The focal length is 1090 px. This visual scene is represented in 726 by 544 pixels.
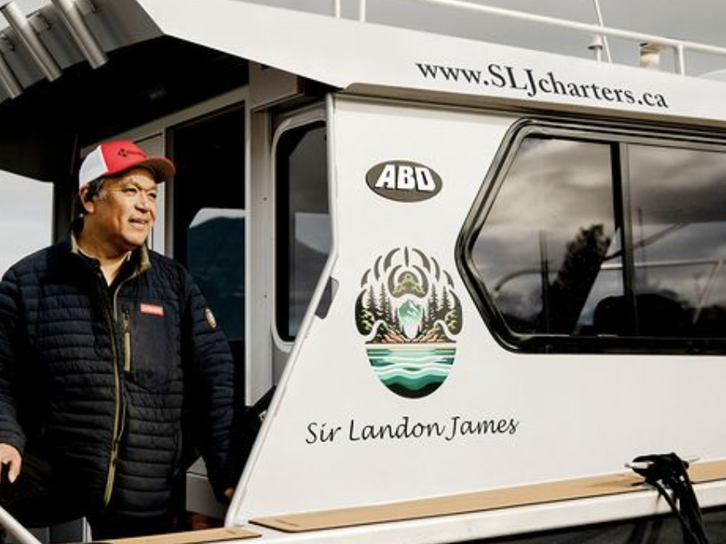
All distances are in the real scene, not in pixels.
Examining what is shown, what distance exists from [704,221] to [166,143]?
2.23 metres

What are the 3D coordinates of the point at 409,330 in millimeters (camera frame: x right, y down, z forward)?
(153, 193, 3611)

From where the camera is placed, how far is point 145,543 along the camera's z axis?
299 centimetres

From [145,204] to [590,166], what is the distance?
1.66 metres

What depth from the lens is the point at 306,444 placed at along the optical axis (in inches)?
134

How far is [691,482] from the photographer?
150 inches

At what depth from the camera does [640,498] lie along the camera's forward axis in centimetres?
371

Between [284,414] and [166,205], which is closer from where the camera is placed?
[284,414]

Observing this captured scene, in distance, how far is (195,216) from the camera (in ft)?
15.0

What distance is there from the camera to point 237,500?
10.8ft

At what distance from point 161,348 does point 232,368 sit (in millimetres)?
270

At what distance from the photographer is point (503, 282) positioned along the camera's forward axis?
3843 millimetres

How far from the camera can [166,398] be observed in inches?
140

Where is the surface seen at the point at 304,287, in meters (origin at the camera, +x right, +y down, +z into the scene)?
(-0.21, 0.06, 3.92)

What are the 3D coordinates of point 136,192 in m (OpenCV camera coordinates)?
(-0.76, -0.27, 3.64)

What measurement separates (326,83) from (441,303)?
0.83 metres

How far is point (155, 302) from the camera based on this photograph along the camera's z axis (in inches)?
142

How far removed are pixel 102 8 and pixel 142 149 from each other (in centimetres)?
138

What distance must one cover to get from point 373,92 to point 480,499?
4.55 ft

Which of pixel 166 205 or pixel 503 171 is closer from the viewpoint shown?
pixel 503 171
